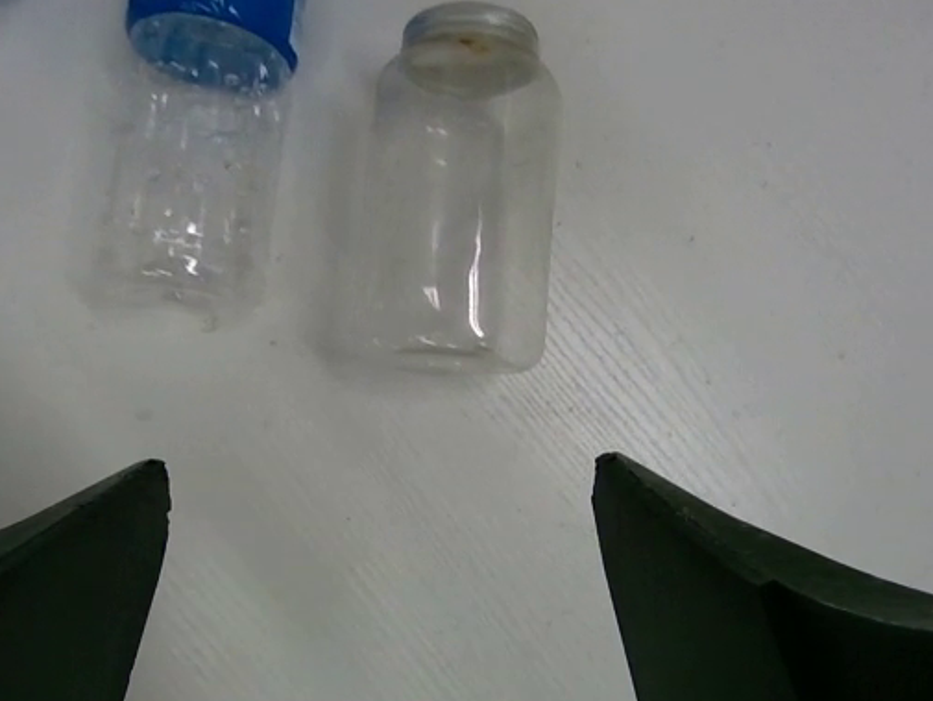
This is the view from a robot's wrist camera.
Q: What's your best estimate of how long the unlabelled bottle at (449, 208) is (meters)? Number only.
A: 0.138
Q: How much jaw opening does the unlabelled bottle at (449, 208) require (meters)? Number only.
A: 0.097
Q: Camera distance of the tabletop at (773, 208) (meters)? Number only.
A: 0.328
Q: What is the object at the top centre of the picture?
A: It is a clear, empty-looking bottle or jar with a greyish lid.
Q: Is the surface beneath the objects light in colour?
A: Yes, the surface is whitish.
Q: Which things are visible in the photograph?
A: The photograph shows a clear jar-like bottle with a greyish lid, a clear plastic container with a blue top part, a pale surface and two dark gripper fingers.
